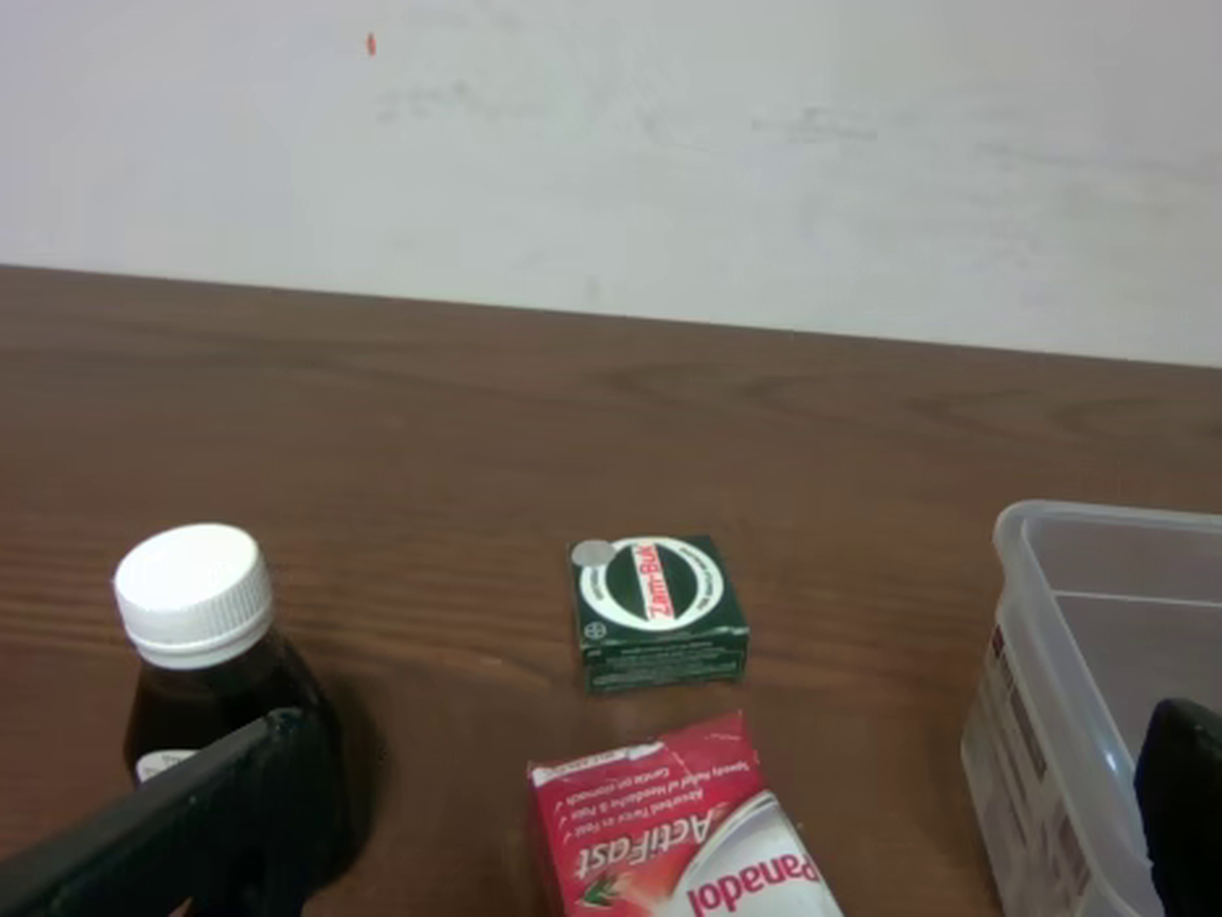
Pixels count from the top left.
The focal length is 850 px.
Prompt: So between the small green box at pixel (661, 620) and the white cap at pixel (191, 581), which one is the smaller item in reality?
a) the small green box b) the white cap
Response: b) the white cap

Prompt: I need the bottle at pixel (225, 672) at the red Panadol packet at pixel (672, 842). Do I move it left or right in the picture?
a) right b) left
Response: a) right

Prompt: Would you say the white cap at pixel (191, 581) is farther from the viewer than the small green box at pixel (661, 620), or closer to the viewer?
a) closer b) farther
Response: a) closer

